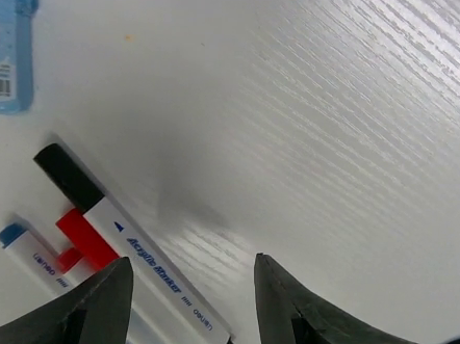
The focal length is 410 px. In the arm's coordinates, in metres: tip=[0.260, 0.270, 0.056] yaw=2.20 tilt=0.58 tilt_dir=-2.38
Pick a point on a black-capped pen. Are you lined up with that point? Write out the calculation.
Black-capped pen: at (142, 257)
Going straight down, the gripper lands at: (201, 235)
Offset right in the image: about -0.026 m
Offset up in the image: about -0.011 m
Image right, in the arm's axes = (cos(yaw), sin(yaw)) = (cos(2.20), sin(2.20)) = (-0.589, 0.808)
Image up, in the arm's axes = (-sin(yaw), cos(yaw)) = (-0.808, -0.589)
Move = offset right * image right + offset up * image up = -0.026 * (-0.589, 0.808) + (-0.011) * (-0.808, -0.589) = (0.024, -0.015) m
New position = tip + move = (0.260, 0.270) + (0.024, -0.015) = (0.284, 0.255) m
Distance to move = sqrt(0.024^2 + (-0.015)^2) = 0.028 m
Lined up (within 0.02 m)? 0.028 >= 0.02, so no
